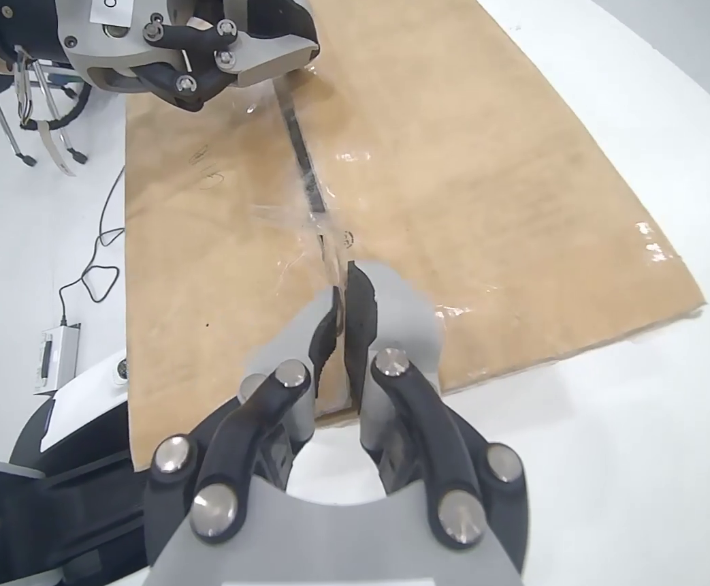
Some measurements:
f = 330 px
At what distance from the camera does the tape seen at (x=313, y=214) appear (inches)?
Approximately 6.4 inches.
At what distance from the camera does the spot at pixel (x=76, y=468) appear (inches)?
Approximately 25.5 inches.
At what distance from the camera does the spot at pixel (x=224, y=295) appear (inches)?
Approximately 6.3 inches.
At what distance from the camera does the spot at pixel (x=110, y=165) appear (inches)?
Approximately 56.4 inches.
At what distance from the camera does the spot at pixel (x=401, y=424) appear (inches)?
Approximately 3.1 inches.
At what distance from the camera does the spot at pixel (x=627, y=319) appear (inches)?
Approximately 4.7 inches.
